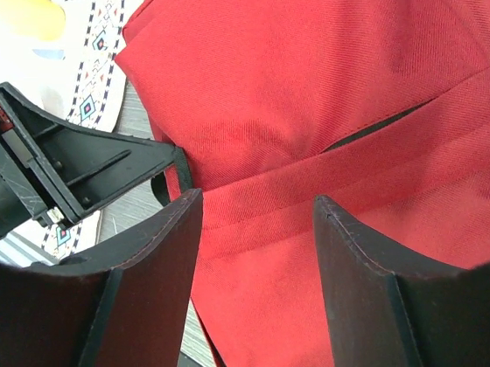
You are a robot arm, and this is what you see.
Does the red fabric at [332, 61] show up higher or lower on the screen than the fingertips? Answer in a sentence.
The red fabric at [332, 61] is higher in the shot.
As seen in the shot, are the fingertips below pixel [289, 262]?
No.
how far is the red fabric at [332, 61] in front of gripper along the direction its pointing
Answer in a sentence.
The fingertips would draw level with the red fabric at [332, 61] after a forward move of 82 millimeters.
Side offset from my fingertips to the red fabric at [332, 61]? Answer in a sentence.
Lining my fingers up with the red fabric at [332, 61] takes a sideways move of 41 millimeters right.
